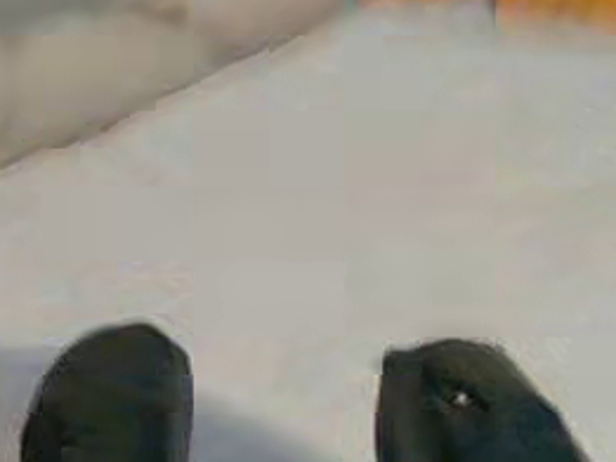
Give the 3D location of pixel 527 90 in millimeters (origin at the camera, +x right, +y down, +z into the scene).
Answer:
(193, -123, 899)

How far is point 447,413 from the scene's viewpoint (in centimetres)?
8.0

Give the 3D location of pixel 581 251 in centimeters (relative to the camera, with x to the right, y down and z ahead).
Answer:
(17.6, 1.4, 65.4)

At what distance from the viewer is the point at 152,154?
959 millimetres

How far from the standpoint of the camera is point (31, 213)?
0.90 metres

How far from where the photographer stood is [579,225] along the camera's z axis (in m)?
0.68

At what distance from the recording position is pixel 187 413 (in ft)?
0.29

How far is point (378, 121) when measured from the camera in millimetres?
909

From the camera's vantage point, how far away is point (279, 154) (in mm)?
891

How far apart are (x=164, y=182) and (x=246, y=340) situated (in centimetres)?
29.3

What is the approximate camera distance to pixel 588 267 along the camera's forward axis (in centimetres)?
63.6

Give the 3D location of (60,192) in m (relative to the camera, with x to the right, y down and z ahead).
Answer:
(-0.241, -0.037, 0.925)

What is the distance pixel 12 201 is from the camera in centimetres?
93.4
